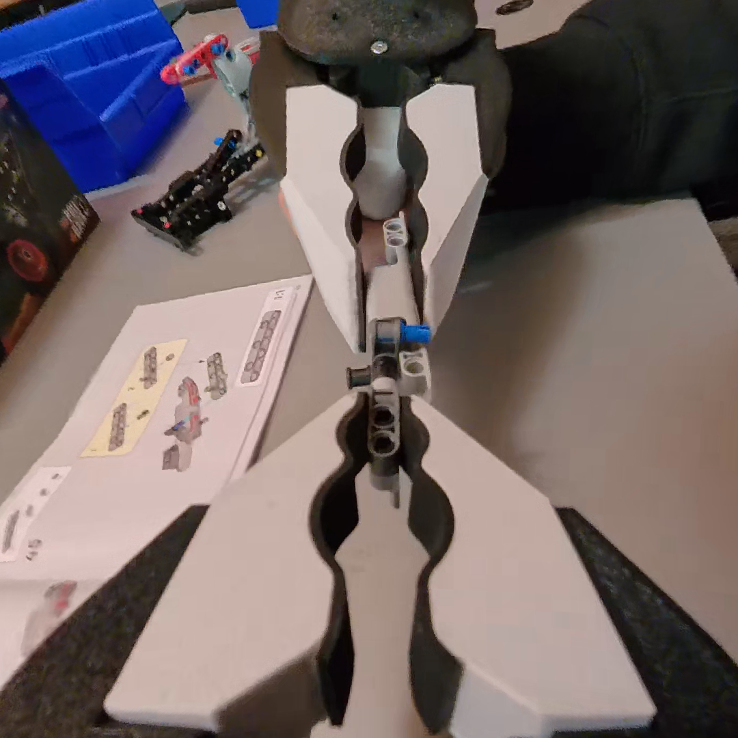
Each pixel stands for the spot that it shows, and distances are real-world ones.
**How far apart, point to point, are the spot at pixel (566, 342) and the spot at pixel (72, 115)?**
46.6cm

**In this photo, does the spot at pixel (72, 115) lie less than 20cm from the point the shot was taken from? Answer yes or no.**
no

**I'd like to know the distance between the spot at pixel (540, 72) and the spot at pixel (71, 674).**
29.8cm

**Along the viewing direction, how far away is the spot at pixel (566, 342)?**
24.2cm

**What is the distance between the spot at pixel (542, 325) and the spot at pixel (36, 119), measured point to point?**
47.9cm

